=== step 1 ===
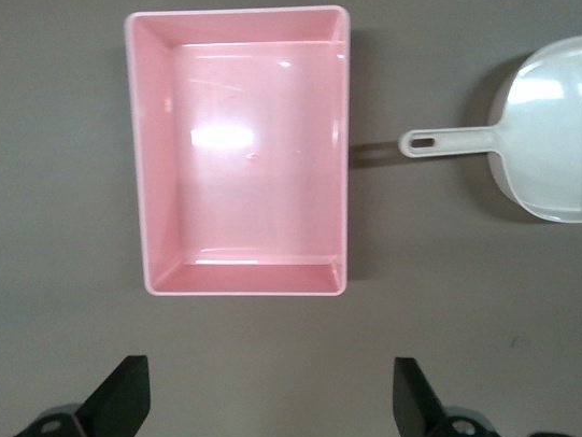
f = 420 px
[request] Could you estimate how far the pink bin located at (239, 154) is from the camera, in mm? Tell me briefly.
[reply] Depth: 574 millimetres.
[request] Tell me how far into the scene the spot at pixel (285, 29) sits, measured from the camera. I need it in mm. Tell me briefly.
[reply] Roughly 507 millimetres from the viewpoint.
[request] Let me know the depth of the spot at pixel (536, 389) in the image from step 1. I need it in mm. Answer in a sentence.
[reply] I'd estimate 602 millimetres.
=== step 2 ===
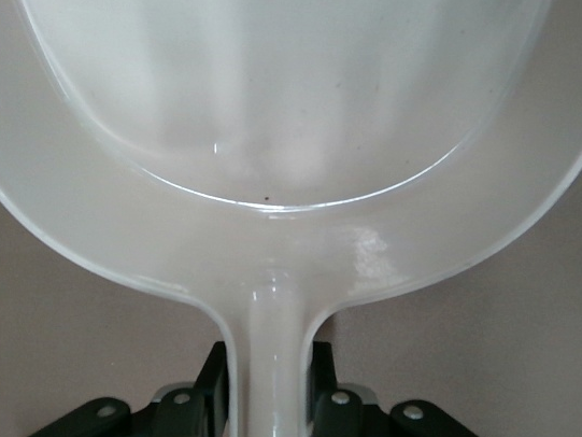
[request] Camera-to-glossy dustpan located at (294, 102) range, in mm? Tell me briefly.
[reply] 169 millimetres.
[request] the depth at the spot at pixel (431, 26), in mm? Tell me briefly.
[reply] Close to 157 millimetres.
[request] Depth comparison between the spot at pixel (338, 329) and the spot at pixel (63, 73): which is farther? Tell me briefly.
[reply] Farther: the spot at pixel (338, 329)
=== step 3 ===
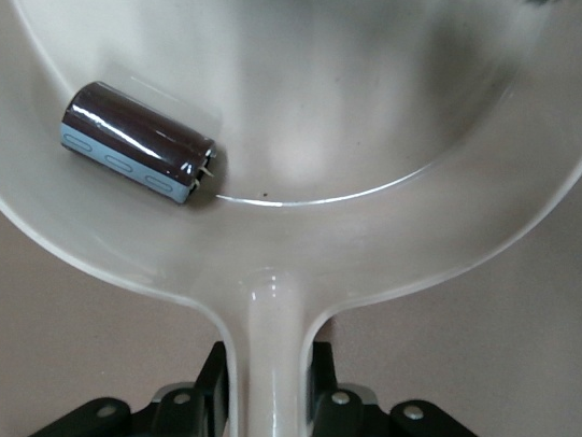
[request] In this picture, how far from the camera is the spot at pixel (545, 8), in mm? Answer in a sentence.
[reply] It's roughly 153 millimetres from the lens.
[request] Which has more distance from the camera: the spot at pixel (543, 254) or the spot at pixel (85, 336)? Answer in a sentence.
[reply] It's the spot at pixel (85, 336).
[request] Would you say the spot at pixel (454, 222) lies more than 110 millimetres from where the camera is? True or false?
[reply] true
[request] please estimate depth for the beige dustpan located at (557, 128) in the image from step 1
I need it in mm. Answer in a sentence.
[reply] I'd say 542 millimetres.
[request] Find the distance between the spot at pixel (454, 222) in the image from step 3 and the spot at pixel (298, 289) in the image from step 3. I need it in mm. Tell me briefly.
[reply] Around 63 millimetres.
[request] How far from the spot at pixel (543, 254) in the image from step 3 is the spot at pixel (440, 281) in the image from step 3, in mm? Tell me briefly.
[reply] Somewhere around 81 millimetres.
